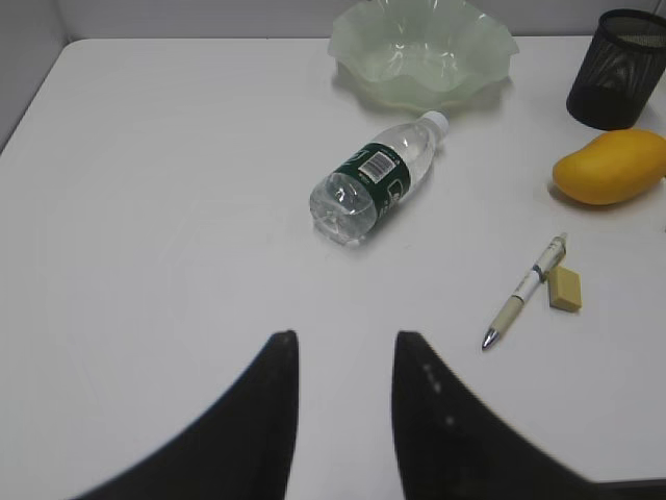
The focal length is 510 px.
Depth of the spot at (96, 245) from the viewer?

Close to 44.4 cm.

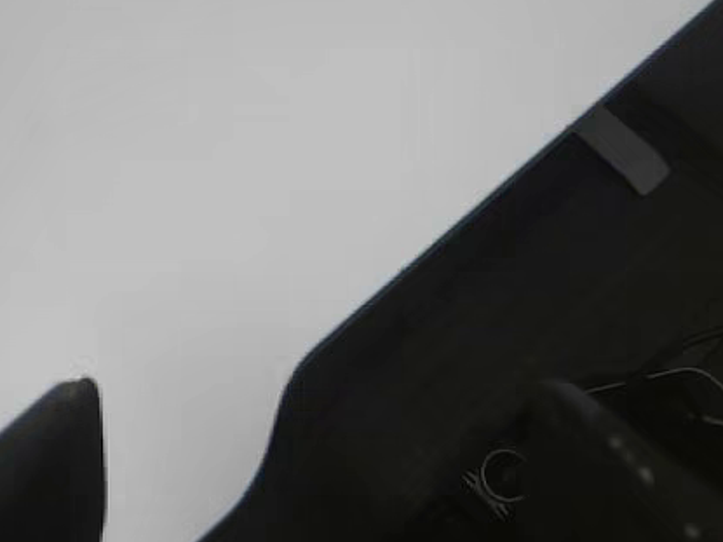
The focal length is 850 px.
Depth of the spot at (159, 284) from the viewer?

Close to 33.3 cm.

